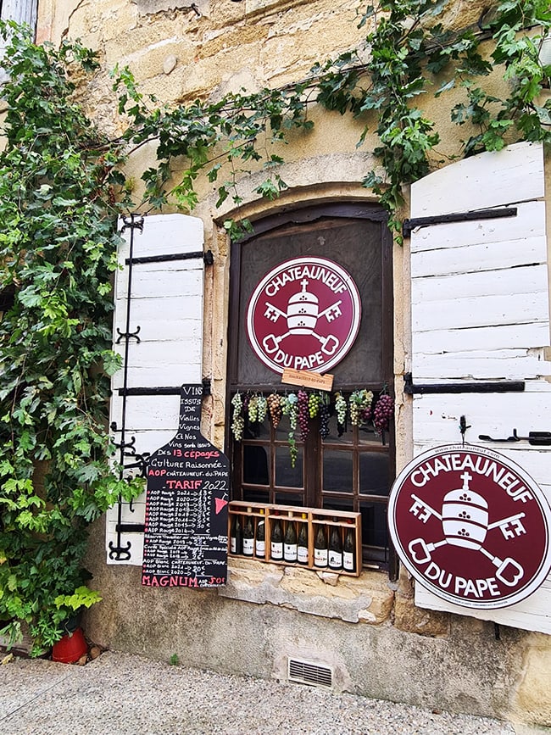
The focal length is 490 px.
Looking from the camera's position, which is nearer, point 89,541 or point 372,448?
point 372,448

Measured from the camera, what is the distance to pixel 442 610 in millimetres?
2299

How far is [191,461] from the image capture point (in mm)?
2865

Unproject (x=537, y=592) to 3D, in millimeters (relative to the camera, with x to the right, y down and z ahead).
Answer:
(1140, 976, 2121)

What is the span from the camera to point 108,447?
2959 mm

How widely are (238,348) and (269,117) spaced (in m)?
1.42

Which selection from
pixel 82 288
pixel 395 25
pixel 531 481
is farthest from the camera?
pixel 82 288

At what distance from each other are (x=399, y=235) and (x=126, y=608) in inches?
111

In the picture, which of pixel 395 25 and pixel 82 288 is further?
pixel 82 288

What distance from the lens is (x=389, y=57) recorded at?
251 centimetres

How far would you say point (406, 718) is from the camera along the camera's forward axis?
234cm

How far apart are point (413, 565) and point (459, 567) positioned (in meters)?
0.21

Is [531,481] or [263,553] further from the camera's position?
[263,553]

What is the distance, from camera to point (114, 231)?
10.7 feet

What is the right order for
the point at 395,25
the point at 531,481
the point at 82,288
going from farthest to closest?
the point at 82,288, the point at 395,25, the point at 531,481

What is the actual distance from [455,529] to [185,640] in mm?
1793

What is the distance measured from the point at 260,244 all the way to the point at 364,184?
80 centimetres

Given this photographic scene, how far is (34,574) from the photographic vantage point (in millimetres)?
3084

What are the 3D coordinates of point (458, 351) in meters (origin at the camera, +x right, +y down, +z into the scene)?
(0.89, -0.08, 2.38)

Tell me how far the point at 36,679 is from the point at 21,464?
4.16 ft

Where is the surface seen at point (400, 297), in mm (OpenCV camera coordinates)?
(680, -383, 2654)

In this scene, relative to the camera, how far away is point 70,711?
2.54 m

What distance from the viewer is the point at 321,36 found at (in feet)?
9.70
